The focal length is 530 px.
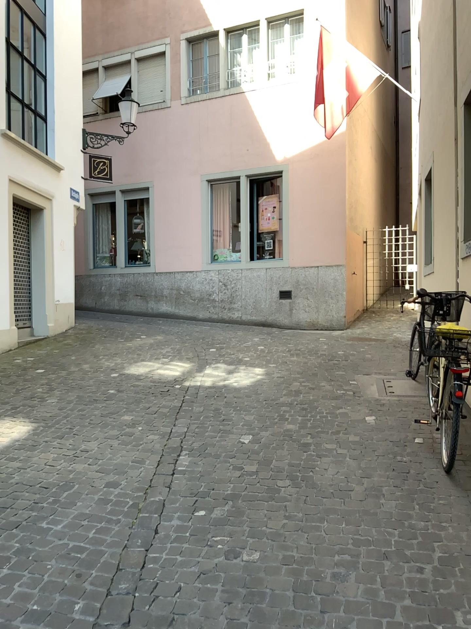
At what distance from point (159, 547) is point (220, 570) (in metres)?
0.37

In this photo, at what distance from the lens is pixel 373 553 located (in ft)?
8.10

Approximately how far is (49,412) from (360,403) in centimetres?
284

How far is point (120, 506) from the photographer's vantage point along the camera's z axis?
304 centimetres

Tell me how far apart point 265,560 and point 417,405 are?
278 cm

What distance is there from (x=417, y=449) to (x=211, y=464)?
147 centimetres

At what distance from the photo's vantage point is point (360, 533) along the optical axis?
2.65 metres

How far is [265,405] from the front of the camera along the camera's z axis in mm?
4957

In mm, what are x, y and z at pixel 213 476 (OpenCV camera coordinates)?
(-151, 1070, 3434)

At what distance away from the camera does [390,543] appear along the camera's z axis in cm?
255

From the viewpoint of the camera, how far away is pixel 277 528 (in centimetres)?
273

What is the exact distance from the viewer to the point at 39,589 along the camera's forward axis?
7.50 feet

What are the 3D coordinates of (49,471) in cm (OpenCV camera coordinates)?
(-124, 105, 348)

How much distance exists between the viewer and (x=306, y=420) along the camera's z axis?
4.49 metres

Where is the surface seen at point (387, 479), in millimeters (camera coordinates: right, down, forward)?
(942, 1036, 3277)

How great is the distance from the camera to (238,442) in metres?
4.05
